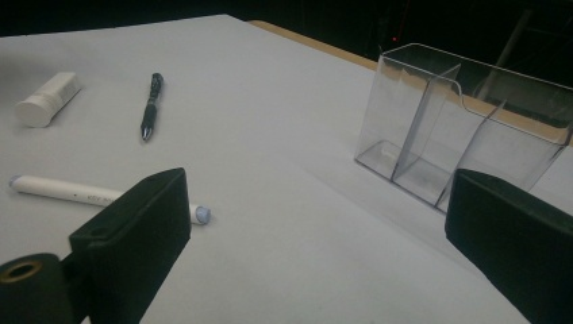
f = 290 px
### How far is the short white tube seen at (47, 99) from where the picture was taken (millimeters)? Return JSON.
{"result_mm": 285}

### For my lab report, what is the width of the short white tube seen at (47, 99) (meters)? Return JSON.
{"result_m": 0.029}

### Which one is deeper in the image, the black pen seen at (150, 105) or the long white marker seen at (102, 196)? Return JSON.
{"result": "black pen"}

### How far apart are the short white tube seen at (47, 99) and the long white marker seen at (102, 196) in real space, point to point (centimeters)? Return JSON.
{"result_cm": 15.5}

